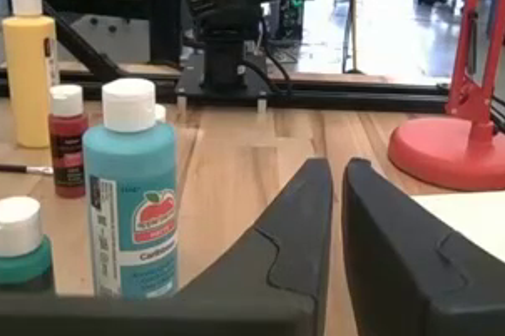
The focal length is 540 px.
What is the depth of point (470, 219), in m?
0.445
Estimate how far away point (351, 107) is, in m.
0.765
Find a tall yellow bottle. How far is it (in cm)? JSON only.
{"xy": [29, 29], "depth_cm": 53.7}
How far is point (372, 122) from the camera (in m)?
0.723
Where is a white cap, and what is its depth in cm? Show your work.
Location: (14, 214)
Endpoints: (10, 197), (16, 254)
Size in the image = √((16 - 10)² + (254 - 197)²) = 57 px
Real size ≈ 3.1 cm
Distance from the camera = focal length × real size / size in the image = 540 × 3.1 / 57 = 29.4 cm
